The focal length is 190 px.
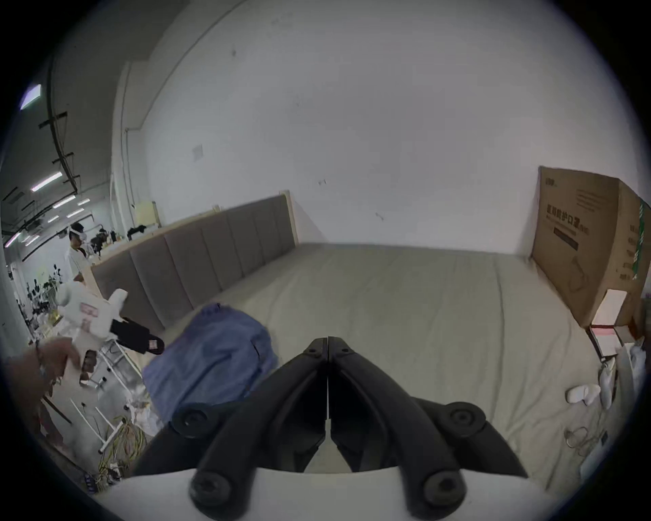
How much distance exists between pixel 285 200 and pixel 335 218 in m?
0.349

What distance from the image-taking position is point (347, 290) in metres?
0.691

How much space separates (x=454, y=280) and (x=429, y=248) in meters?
0.351

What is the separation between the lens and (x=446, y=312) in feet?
1.603

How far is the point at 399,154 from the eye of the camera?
2.746 ft

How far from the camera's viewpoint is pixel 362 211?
1.063 m

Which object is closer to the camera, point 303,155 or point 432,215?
point 432,215

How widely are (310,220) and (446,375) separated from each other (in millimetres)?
1122

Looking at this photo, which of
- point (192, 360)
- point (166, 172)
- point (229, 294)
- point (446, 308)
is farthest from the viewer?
point (166, 172)

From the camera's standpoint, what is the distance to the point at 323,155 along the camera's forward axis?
102.0 centimetres

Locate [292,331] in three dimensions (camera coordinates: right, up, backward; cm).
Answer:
(-9.5, -20.6, -52.9)

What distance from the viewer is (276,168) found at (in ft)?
3.921

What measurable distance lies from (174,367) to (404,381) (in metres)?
0.595

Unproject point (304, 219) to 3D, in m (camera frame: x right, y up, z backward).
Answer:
(-0.142, 0.278, -1.264)

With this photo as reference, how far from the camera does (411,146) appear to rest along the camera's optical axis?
792 millimetres

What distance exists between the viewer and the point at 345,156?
97.1cm

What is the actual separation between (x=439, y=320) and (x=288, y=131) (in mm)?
1282

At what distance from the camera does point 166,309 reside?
1.886 ft

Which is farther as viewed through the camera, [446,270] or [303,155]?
[303,155]

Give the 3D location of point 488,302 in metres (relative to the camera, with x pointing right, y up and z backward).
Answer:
(0.535, -0.136, -0.474)

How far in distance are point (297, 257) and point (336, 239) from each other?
0.289 metres

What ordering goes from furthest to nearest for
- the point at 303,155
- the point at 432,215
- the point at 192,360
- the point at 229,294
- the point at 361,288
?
1. the point at 303,155
2. the point at 432,215
3. the point at 229,294
4. the point at 361,288
5. the point at 192,360
